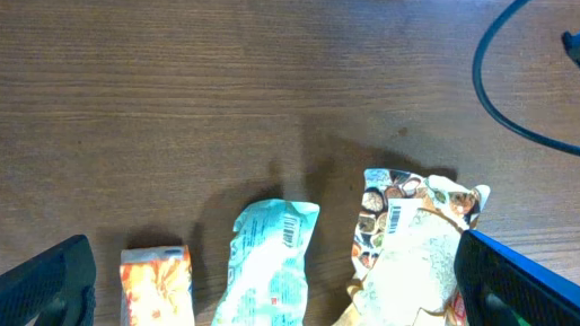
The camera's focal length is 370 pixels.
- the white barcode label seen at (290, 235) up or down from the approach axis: Down.
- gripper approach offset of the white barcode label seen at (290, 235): 15.0cm.
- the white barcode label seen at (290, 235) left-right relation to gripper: Right.
